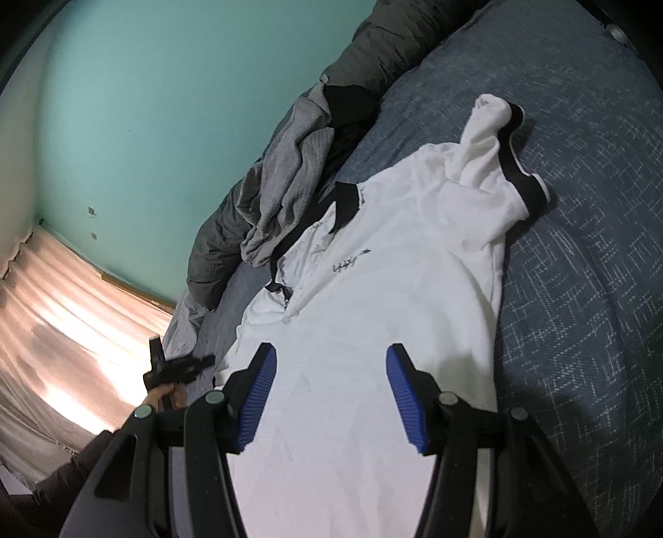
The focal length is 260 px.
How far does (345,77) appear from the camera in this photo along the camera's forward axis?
53.6 centimetres

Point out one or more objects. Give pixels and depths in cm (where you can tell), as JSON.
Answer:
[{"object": "teal wall", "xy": [165, 103], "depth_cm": 75.9}, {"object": "black cuff", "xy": [507, 151], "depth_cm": 15.4}, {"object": "pale curtain", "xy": [62, 352]}, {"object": "shirt", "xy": [394, 289], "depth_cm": 21.4}]

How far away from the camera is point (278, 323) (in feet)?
1.26

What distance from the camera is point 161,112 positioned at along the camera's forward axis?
31.01 inches

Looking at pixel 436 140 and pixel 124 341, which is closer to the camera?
pixel 436 140

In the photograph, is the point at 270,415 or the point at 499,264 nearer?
the point at 499,264

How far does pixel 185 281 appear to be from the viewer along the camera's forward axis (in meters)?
1.66

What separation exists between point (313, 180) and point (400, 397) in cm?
52.1

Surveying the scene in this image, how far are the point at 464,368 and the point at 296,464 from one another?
192 mm

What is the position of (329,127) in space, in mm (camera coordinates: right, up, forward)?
(-6, 396, 565)

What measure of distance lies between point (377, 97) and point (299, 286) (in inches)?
20.94

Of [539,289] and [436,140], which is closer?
[539,289]

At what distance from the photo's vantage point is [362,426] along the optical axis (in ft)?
0.56

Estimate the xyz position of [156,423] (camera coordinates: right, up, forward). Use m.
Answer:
(-0.063, -0.051, 0.064)

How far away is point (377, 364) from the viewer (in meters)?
0.19

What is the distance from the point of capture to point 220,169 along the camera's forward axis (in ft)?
3.47

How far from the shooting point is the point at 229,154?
100.4 centimetres

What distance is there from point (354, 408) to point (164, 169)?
1404 mm
